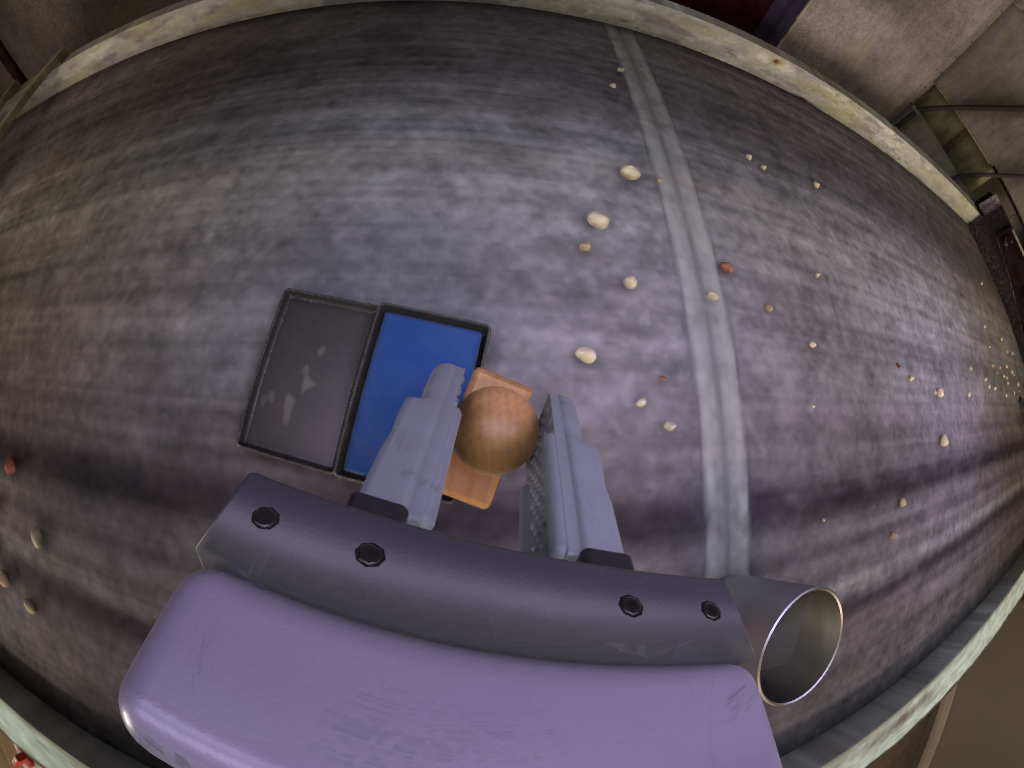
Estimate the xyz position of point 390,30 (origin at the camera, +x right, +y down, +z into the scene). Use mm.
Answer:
(-141, -412, 339)

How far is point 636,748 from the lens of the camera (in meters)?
0.037

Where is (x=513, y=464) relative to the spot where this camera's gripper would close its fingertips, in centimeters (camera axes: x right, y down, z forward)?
(0.6, 1.6, -1.9)

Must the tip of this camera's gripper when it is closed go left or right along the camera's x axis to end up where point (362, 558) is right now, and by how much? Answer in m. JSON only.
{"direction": "left", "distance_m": 0.016}

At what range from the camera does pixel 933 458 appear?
1.040ft

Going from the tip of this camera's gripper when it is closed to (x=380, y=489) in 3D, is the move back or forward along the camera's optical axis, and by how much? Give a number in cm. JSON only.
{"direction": "back", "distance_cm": 7.2}

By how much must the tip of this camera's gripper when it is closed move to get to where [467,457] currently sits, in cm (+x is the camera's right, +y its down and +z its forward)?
(-0.9, 1.4, -2.0)

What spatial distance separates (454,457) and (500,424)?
63 mm

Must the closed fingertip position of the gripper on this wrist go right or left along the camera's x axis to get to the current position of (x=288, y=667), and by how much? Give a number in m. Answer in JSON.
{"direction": "left", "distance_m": 0.021}

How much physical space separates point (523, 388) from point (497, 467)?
68 millimetres

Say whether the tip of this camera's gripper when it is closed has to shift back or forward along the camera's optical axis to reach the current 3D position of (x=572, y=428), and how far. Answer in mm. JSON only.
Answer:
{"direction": "back", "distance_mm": 24}

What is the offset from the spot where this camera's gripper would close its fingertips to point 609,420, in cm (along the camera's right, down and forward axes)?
(6.9, 1.3, 11.1)

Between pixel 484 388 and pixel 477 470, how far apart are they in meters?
0.028

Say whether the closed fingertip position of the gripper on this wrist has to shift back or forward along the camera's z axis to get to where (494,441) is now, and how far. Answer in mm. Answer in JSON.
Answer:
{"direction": "back", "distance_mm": 24}

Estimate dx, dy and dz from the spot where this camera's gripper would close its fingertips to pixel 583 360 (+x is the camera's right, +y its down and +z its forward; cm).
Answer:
(5.2, -2.6, 11.3)

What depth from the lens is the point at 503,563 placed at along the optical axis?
0.204 feet

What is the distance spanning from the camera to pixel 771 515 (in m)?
0.265

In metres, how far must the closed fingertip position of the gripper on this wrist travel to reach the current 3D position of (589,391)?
0.127

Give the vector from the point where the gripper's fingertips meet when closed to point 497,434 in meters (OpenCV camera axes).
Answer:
(0.001, 0.005, -0.024)

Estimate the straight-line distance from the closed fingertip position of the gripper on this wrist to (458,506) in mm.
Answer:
108
